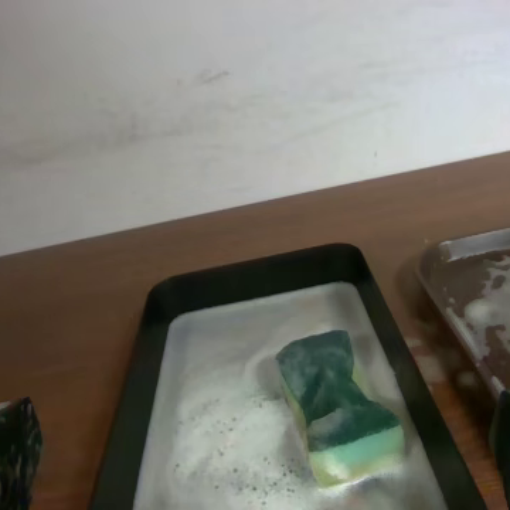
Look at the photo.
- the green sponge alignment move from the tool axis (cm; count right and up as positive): [+4.5, -12.1]
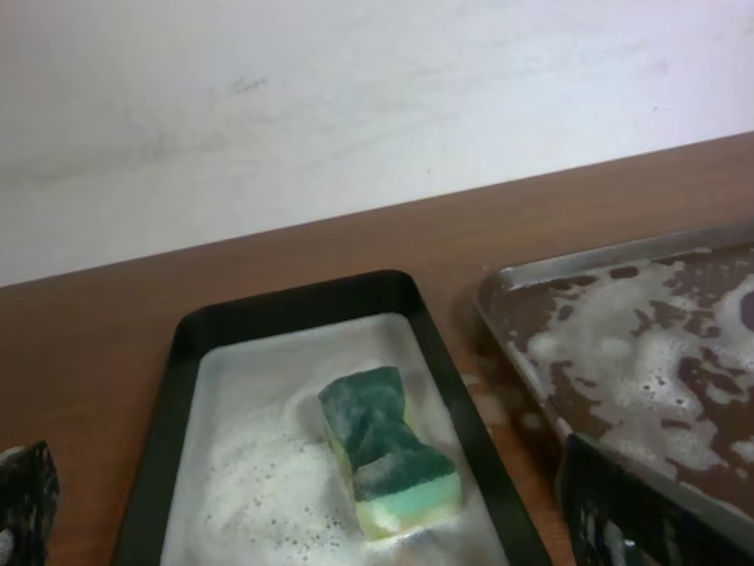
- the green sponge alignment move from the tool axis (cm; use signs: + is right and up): [+4.5, -12.1]
